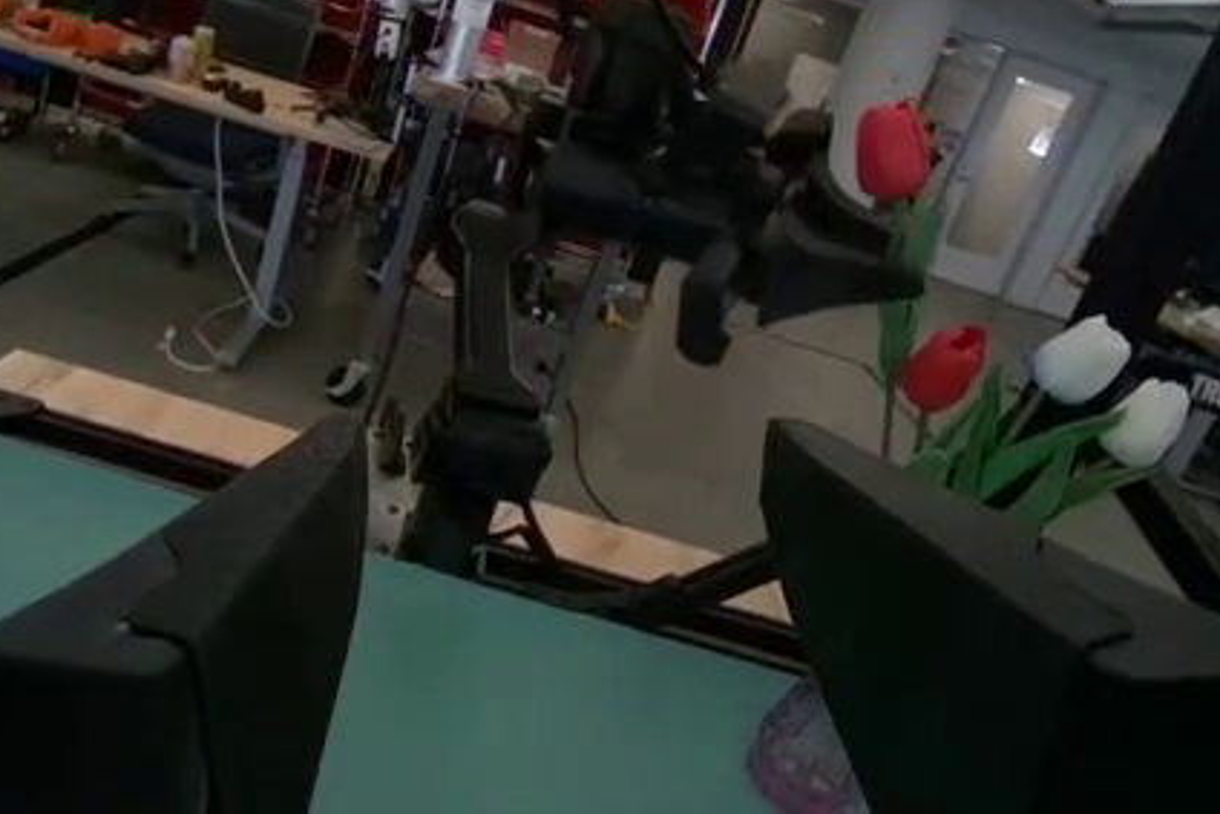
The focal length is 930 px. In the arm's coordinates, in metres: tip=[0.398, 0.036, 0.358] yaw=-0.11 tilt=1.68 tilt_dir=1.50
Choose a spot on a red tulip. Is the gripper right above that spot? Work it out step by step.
Red tulip: pixel (942, 369)
Going straight down, the gripper lands: below the image
Offset right in the image: about 0.229 m
Offset up in the image: about 0.338 m
Image right, in the arm's axes = (cos(yaw), sin(yaw)) = (cos(-0.11), sin(-0.11)) = (0.994, -0.110)
Image up, in the arm's axes = (-sin(yaw), cos(yaw)) = (0.110, 0.994)
Move = offset right * image right + offset up * image up = 0.229 * (0.994, -0.110) + 0.338 * (0.110, 0.994) = (0.265, 0.311) m
New position = tip + move = (0.398, 0.036) + (0.265, 0.311) = (0.663, 0.347) m
Length of the move = sqrt(0.265^2 + 0.311^2) = 0.409 m
Lined up (within 0.02 m)? 0.409 >= 0.02, so no
